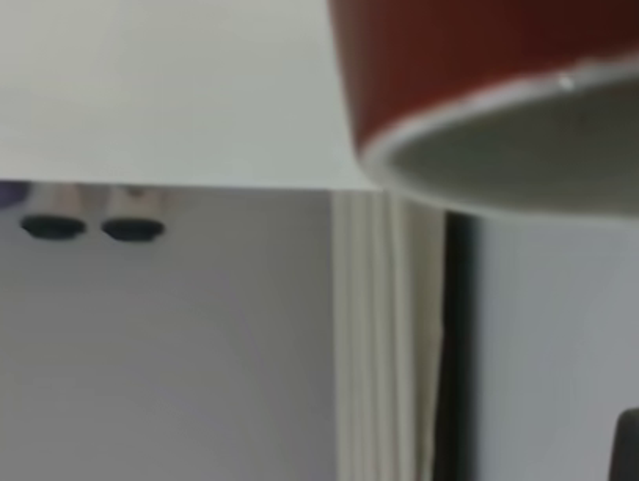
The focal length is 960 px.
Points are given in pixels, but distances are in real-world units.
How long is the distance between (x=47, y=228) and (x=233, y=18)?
1.23 m

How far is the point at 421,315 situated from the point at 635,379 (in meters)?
0.51

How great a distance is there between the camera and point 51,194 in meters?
1.44

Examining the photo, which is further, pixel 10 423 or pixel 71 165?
pixel 10 423

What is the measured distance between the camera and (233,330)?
4.936ft

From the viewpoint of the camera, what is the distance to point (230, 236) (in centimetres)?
153.0

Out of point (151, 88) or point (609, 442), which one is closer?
point (151, 88)

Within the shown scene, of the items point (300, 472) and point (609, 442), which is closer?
point (609, 442)

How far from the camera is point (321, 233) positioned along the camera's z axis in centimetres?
152.9

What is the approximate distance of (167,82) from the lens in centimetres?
40.2

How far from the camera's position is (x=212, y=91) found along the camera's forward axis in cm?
41.6

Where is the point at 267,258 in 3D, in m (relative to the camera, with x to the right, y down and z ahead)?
(-0.082, 0.029, 1.524)

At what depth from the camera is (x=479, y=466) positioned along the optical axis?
3.847 ft

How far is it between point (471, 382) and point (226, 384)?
44.3 centimetres

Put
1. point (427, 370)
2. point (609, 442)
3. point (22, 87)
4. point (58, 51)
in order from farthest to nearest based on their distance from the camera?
1. point (427, 370)
2. point (609, 442)
3. point (22, 87)
4. point (58, 51)

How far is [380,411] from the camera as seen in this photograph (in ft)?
4.20

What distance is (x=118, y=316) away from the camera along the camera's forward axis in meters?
1.51

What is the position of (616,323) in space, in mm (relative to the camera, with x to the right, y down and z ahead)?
(245, 68, 790)

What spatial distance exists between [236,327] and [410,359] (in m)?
0.36

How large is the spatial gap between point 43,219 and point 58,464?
37.2cm

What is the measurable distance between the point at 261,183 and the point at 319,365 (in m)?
0.90

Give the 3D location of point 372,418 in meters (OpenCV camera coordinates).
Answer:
(0.072, 0.242, 1.295)

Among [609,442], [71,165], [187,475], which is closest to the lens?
[71,165]
